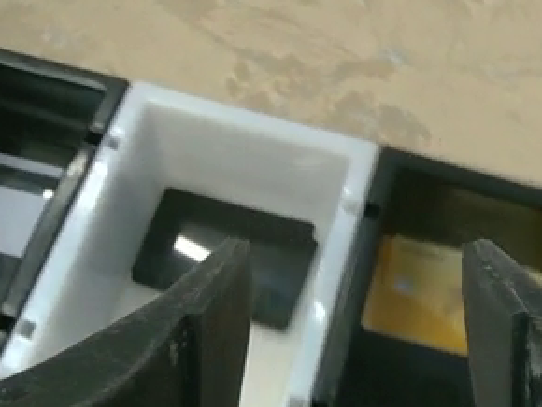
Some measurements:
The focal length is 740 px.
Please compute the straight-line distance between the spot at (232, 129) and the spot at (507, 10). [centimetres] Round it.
Around 23 centimetres.

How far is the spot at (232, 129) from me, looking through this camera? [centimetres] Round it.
Close to 35 centimetres.

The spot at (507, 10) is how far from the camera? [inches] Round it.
It's about 18 inches away.

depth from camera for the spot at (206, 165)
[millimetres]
It's 380 millimetres away.

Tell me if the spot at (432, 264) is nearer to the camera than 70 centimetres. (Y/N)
Y.

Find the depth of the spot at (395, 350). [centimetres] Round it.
About 37 centimetres.

